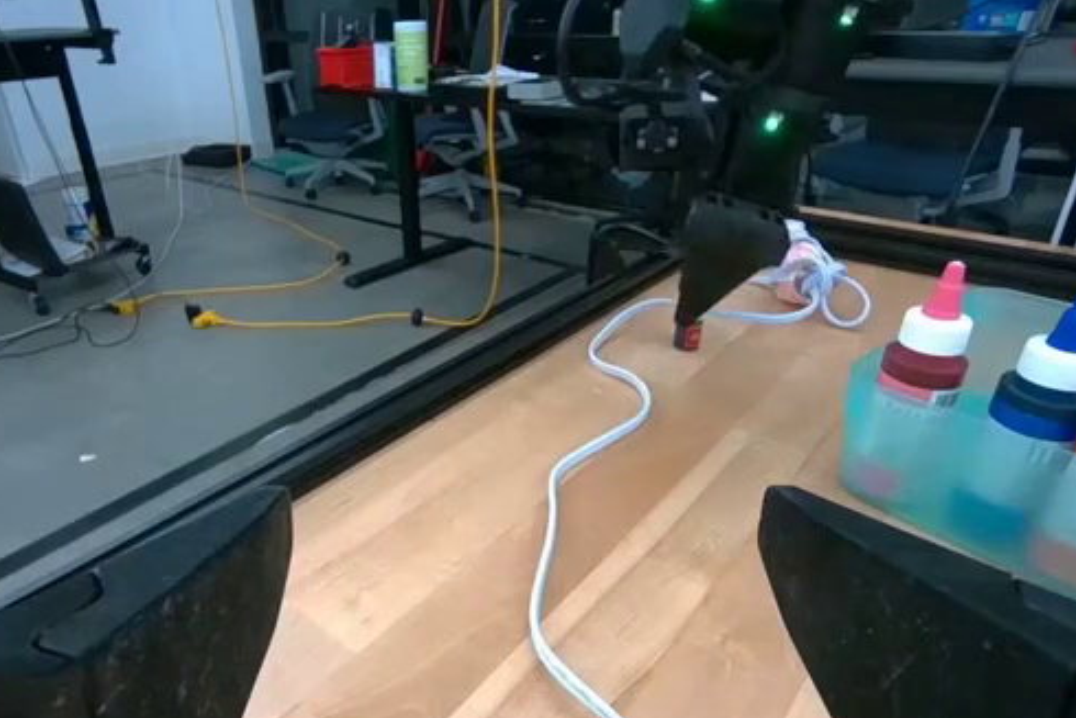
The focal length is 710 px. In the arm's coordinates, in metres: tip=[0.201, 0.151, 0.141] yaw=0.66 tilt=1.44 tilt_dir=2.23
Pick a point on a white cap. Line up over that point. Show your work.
White cap: pixel (1059, 369)
Where the gripper would land: below the picture
Gap right in the picture ≈ 0.238 m
Gap up in the picture ≈ 0.179 m
Picture right, in the arm's axes = (cos(yaw), sin(yaw)) = (cos(0.66), sin(0.66)) = (0.790, 0.613)
Picture up, in the arm's axes = (-sin(yaw), cos(yaw)) = (-0.613, 0.790)
Move = gap right * picture right + gap up * picture up = 0.238 * (0.790, 0.613) + 0.179 * (-0.613, 0.790) = (0.078, 0.287) m
Goal = tip + move = (0.201, 0.151) + (0.078, 0.287) = (0.279, 0.438) m
Distance to move = sqrt(0.078^2 + 0.287^2) = 0.297 m
Lined up already (within 0.02 m)? 0.297 >= 0.02, so no
